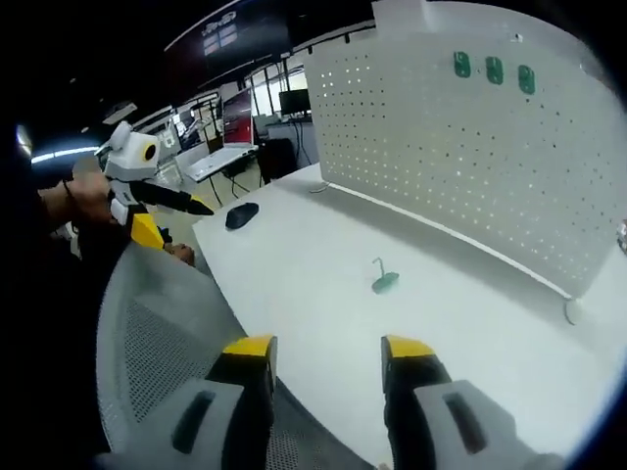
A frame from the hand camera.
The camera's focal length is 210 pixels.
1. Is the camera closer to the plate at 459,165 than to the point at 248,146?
yes
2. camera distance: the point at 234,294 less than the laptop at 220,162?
yes
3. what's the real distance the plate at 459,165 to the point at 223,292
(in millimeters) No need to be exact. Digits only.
454
